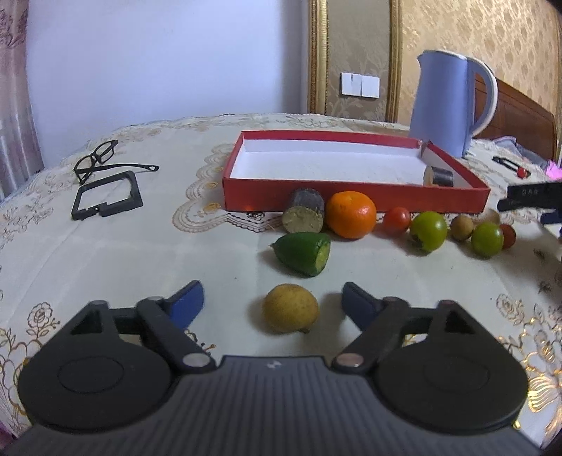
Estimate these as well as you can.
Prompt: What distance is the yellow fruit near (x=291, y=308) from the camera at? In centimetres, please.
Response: 12.9 centimetres

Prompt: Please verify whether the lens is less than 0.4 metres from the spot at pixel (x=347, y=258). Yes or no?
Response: Yes

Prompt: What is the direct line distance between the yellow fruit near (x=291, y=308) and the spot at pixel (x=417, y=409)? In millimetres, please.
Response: 93 millimetres

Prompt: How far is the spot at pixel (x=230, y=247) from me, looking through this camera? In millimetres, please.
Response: 204 millimetres

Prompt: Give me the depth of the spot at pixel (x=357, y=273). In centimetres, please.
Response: 17.8 centimetres

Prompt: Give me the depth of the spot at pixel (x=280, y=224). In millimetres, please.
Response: 230 millimetres

